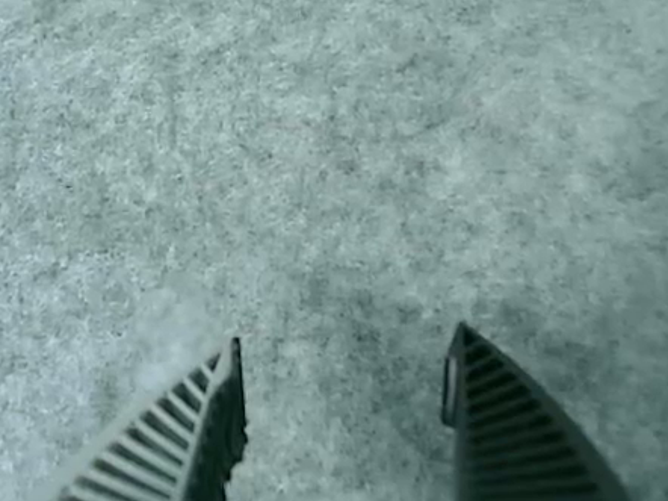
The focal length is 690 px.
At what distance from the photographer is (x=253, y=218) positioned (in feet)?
0.483

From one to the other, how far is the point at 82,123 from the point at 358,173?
0.266 feet

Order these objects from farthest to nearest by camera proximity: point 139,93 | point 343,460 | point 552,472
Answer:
point 139,93 > point 343,460 > point 552,472

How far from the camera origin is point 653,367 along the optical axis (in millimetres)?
130

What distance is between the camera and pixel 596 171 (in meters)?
0.141

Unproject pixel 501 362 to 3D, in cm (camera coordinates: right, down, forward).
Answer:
(2.8, 1.9, 11.8)

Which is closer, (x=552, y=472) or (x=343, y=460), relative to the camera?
(x=552, y=472)

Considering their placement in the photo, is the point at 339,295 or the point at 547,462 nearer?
the point at 547,462

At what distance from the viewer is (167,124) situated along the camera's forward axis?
16.4 centimetres

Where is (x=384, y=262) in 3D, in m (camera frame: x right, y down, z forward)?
(0.010, 0.002, 0.141)

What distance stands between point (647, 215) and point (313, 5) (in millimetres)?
84

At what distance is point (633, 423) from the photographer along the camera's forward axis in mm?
129

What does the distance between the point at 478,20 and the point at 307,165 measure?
0.049m

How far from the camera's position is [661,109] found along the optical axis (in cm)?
14.3

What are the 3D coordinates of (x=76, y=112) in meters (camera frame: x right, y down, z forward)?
(-0.069, -0.037, 0.181)

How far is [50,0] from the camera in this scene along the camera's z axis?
19.0cm

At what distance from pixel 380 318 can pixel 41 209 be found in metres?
0.099

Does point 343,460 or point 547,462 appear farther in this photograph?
point 343,460

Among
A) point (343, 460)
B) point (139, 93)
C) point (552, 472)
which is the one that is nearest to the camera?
point (552, 472)

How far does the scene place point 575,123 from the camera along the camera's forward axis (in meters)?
0.144

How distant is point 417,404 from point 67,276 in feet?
0.309

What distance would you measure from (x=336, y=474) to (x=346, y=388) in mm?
16

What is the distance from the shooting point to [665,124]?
5.58 inches
